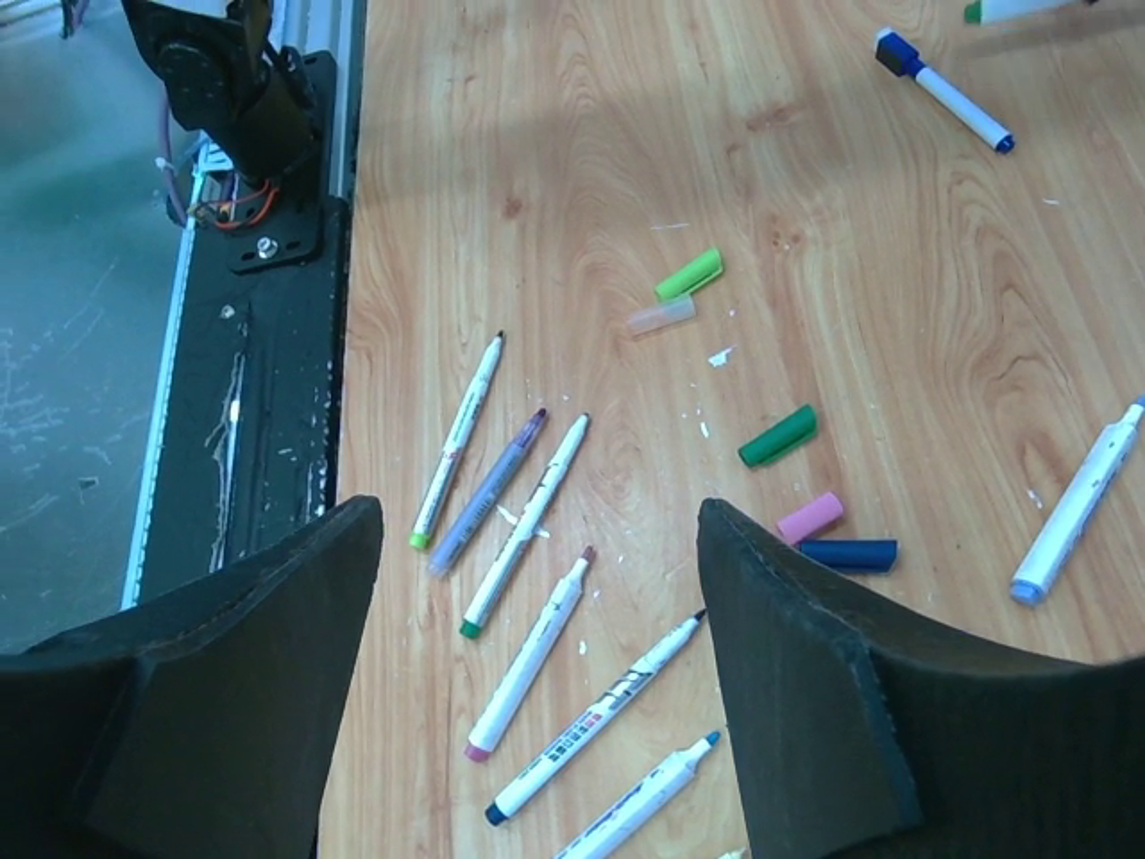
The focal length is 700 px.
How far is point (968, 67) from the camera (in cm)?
40.8
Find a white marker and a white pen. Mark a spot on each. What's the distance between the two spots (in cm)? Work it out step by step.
White marker: at (1047, 555), depth ≈ 29.5 cm
White pen: at (526, 527), depth ≈ 35.7 cm
Difference in the image plane ≈ 22.6 cm
Depth difference = 35.7 − 29.5 = 6.2 cm
Distance = √(difference in the image plane² + depth difference²) = √(22.6² + 6.2²) = 23.4 cm
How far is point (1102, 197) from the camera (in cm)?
35.8
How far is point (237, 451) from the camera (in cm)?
42.7
